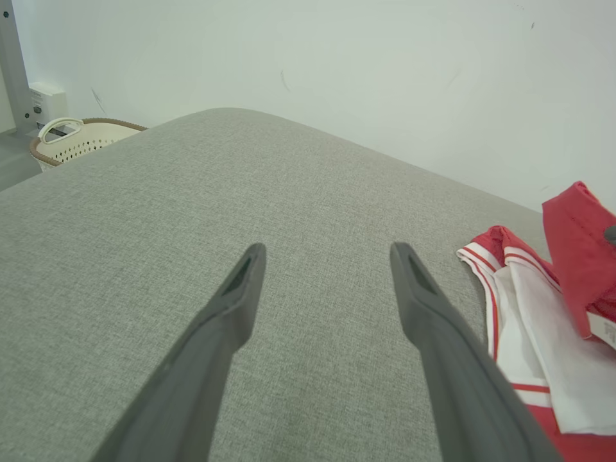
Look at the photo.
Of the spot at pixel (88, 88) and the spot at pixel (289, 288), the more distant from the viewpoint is the spot at pixel (88, 88).
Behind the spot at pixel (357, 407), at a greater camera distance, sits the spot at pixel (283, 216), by 94 mm.
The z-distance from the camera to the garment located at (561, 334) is 196 mm.
